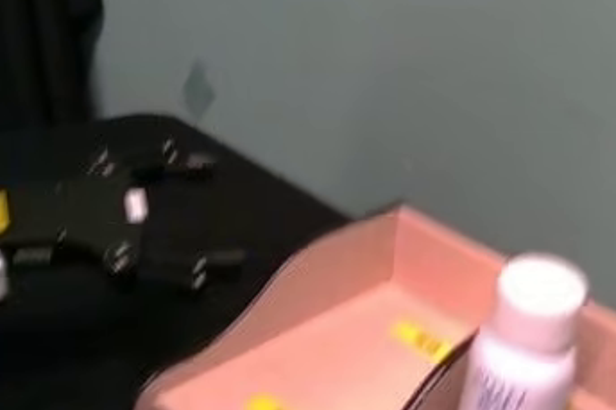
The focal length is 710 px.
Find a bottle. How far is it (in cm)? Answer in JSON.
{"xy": [523, 355], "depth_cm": 27.5}
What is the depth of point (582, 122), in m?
0.510
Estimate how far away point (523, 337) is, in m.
0.272
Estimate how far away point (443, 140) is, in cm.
60.9
